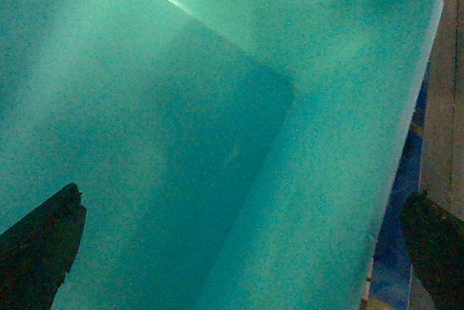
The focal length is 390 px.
1. How far must the arm move sideways so the gripper is aligned with the bin @ (197, 48)? Tell me briefly.
0.016 m left, roughly.
2. What advance is still needed to bring the fingertips level with the bin @ (197, 48)? Tell me briefly.
0.133 m ahead.
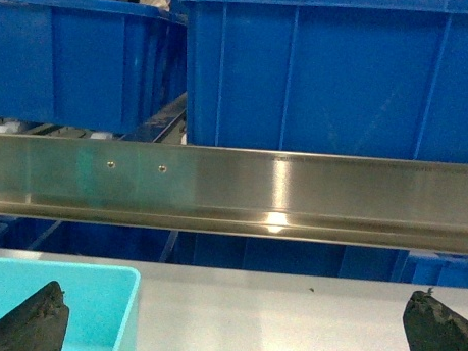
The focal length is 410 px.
3. How far must the arm move sideways so the gripper is aligned with the royal-blue crate @ (341, 72)? Tell me briefly.
0.123 m right, roughly.
4. What advance is still needed to bring the fingertips level with the royal-blue crate @ (341, 72)? Tell me briefly.
0.325 m ahead.
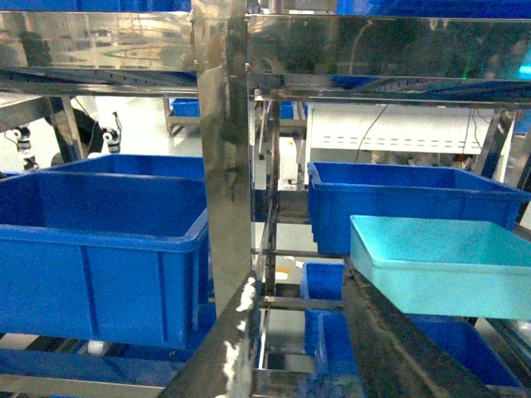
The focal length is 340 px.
5. How far must the arm move sideways so the gripper is aligned with the royal-blue crate @ (104, 253)? Tell me briefly.
0.217 m left, roughly.
6. What advance is still needed to bring the fingertips level with the royal-blue crate @ (104, 253)? Tell me briefly.
0.258 m ahead.
